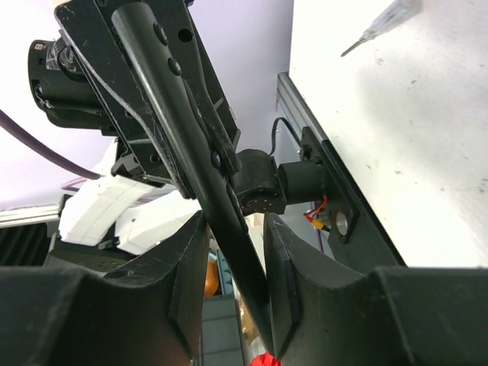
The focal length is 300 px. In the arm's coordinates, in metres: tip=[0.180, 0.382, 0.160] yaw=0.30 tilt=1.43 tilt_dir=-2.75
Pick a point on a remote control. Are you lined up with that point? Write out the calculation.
Remote control: at (171, 99)
Spot straight below the gripper: right of the picture
Error right in the picture ≈ -0.013 m
Error up in the picture ≈ 0.065 m
Picture right, in the arm's axes = (cos(yaw), sin(yaw)) = (cos(0.30), sin(0.30)) = (0.955, 0.296)
Picture up, in the arm's axes = (-sin(yaw), cos(yaw)) = (-0.296, 0.955)
Move = error right × picture right + error up × picture up = -0.013 × (0.955, 0.296) + 0.065 × (-0.296, 0.955) = (-0.032, 0.058) m
Goal = tip + move = (0.180, 0.382) + (-0.032, 0.058) = (0.148, 0.440) m
Length of the move = √((-0.032)² + 0.058²) = 0.066 m
Lined up (within 0.02 m)? 0.066 ≥ 0.02, so no
